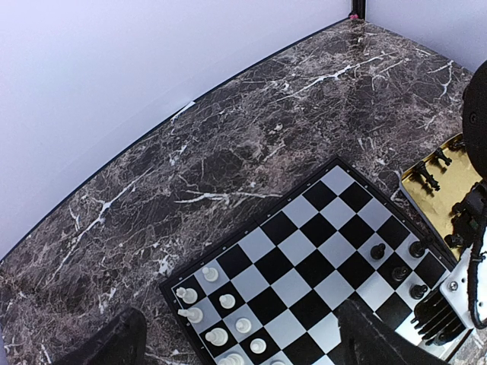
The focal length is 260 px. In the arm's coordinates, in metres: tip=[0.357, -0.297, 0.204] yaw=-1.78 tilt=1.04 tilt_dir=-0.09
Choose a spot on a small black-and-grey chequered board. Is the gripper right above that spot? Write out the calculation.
Small black-and-grey chequered board: pixel (319, 247)
Where the gripper would land: (277, 333)
Offset right in the image ≈ 0.052 m
Offset up in the image ≈ 0.088 m
Image right, in the arm's axes = (cos(yaw), sin(yaw)) = (cos(-1.78), sin(-1.78)) = (-0.208, -0.978)
Image up, in the arm's axes = (-sin(yaw), cos(yaw)) = (0.978, -0.208)
Move = offset right × image right + offset up × image up = 0.052 × (-0.208, -0.978) + 0.088 × (0.978, -0.208) = (0.075, -0.069) m
New position = tip + move = (0.357, -0.297) + (0.075, -0.069) = (0.432, -0.366) m
Length of the move = √(0.075² + (-0.069)²) = 0.102 m
Lined up (within 0.02 m)? 0.102 ≥ 0.02, so no
